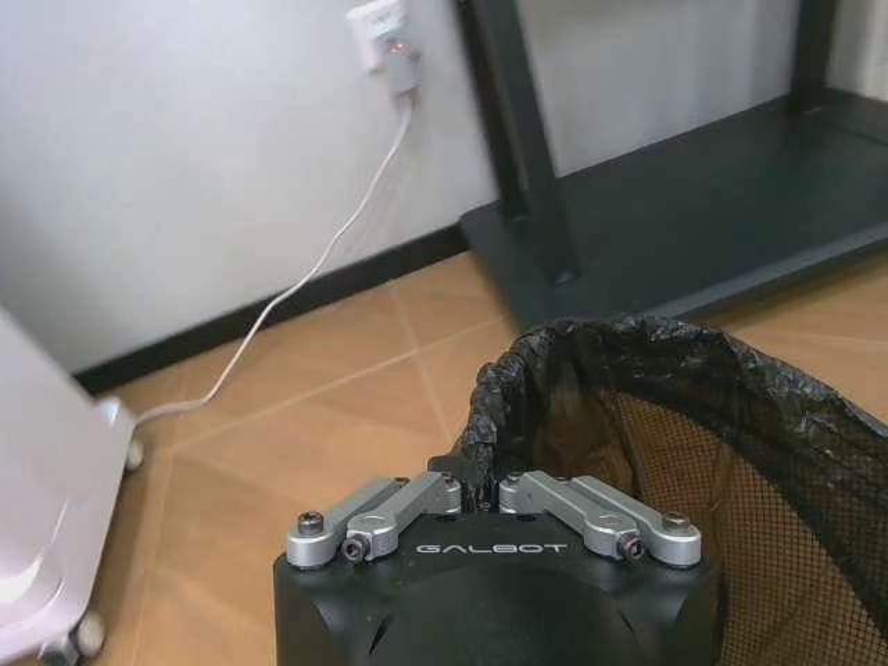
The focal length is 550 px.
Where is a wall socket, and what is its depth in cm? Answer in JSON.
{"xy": [368, 31], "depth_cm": 79.0}
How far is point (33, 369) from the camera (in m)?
0.650
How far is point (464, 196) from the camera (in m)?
0.985
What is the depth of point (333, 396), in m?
0.832
